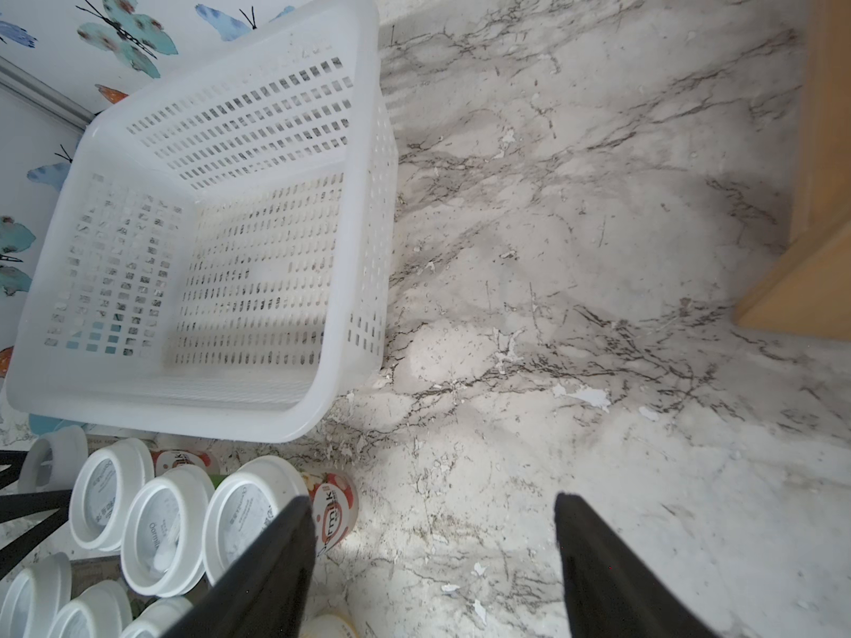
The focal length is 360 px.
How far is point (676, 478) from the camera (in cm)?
18.9
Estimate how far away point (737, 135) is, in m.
0.213
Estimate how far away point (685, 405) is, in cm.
19.5
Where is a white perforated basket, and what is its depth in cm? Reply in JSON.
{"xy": [219, 240], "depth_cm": 38.7}
